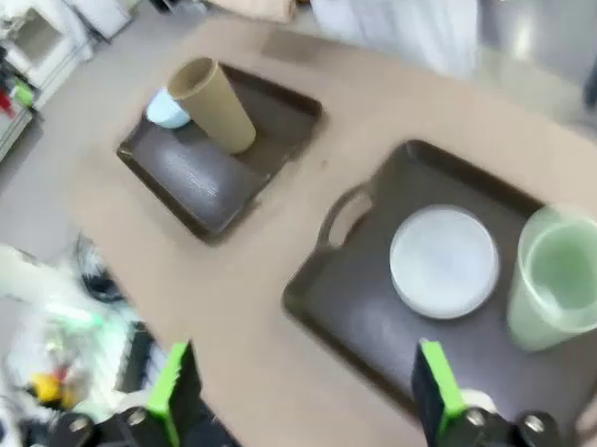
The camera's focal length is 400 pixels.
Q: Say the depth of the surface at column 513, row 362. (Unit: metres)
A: 0.372m
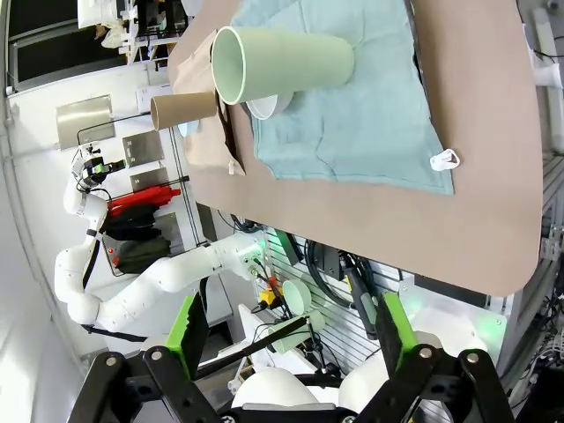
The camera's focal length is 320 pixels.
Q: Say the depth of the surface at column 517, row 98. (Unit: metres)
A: 0.217m
